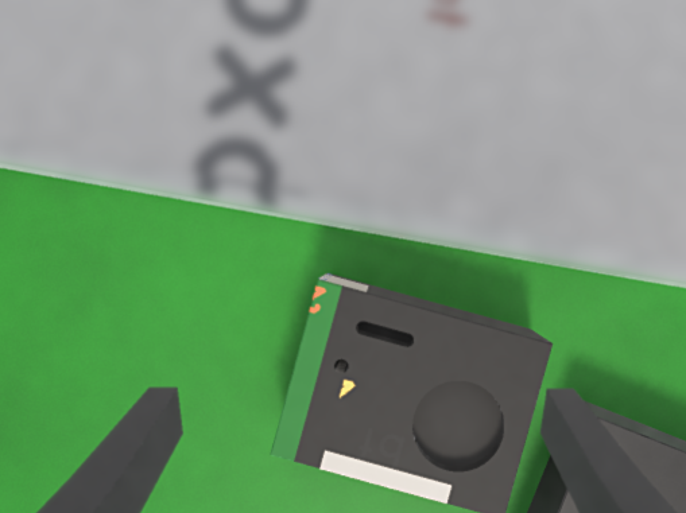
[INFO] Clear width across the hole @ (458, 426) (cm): 3.0
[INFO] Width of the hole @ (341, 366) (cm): 0.5
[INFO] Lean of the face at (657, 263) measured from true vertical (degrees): 45
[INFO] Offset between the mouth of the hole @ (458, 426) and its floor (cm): 0.4
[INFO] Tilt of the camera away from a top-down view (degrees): 6
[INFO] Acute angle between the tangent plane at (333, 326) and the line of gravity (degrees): 90
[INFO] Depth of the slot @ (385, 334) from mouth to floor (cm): 0.7
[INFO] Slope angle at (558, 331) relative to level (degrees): 0
